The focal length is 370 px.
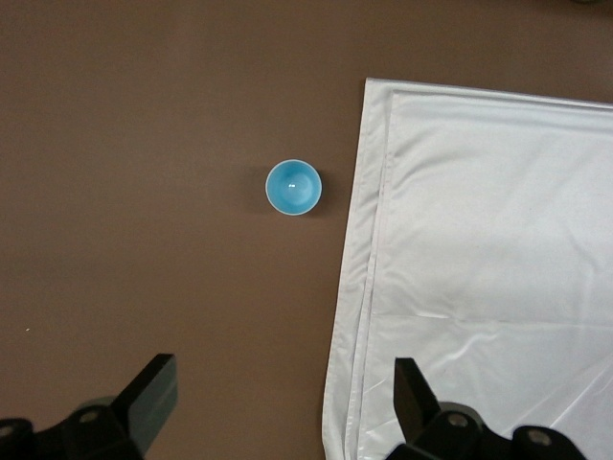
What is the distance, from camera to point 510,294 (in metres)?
0.60

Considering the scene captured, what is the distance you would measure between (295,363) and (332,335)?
0.08 meters

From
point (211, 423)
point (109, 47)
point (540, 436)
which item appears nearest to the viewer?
point (540, 436)

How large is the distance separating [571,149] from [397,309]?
0.37 metres

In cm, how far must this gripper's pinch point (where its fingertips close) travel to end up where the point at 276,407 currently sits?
52.1

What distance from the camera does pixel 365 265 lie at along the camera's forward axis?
1.974 feet

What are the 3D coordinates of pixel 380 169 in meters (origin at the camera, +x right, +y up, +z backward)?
(0.112, 0.103, -0.586)

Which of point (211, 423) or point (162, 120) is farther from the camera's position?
point (211, 423)

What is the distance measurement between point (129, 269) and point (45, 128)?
0.26 meters

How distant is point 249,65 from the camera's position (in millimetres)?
577

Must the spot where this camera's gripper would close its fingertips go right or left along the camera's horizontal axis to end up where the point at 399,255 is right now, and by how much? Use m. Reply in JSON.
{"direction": "right", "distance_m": 0.156}

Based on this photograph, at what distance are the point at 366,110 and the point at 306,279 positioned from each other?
0.28m

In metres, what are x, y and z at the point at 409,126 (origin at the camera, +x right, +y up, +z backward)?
(0.156, 0.169, -0.577)

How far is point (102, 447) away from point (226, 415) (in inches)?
23.95

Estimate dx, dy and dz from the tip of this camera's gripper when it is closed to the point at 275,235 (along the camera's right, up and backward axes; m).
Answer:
(-0.045, 0.060, -0.437)

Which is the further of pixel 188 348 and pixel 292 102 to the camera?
pixel 188 348

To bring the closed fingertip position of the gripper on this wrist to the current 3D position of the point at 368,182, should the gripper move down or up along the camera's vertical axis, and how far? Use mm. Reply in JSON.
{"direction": "up", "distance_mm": 144}

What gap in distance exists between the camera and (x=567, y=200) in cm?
58.5

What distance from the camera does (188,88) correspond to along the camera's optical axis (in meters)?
0.58

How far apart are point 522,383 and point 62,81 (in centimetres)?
89.5

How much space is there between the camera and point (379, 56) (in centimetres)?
57.1

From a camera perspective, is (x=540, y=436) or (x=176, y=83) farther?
(x=176, y=83)

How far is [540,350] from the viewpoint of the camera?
60.9 cm

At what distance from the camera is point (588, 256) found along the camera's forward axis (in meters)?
0.59

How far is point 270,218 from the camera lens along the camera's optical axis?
0.60 metres

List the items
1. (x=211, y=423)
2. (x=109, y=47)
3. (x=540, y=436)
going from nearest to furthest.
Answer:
(x=540, y=436)
(x=109, y=47)
(x=211, y=423)

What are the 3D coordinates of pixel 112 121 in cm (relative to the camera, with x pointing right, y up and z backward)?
(-31.4, 18.0, -58.8)
